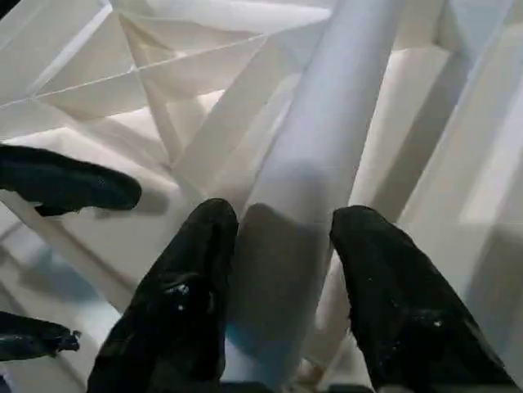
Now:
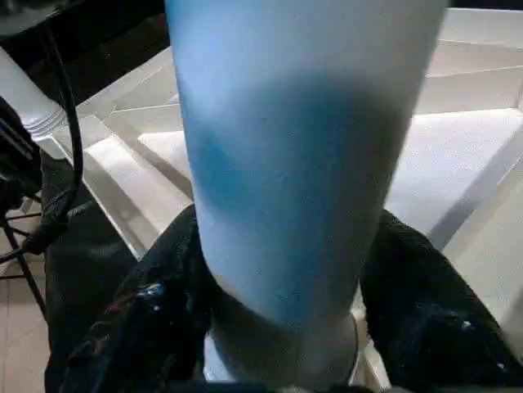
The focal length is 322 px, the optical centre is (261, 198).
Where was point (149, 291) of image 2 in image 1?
on the gripper
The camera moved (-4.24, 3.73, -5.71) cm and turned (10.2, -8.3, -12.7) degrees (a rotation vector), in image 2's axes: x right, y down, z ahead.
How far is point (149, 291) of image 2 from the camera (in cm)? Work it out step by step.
Match in image 1: it moves with the camera, so can't triangulate
Estimated depth ≈ 6.8 cm
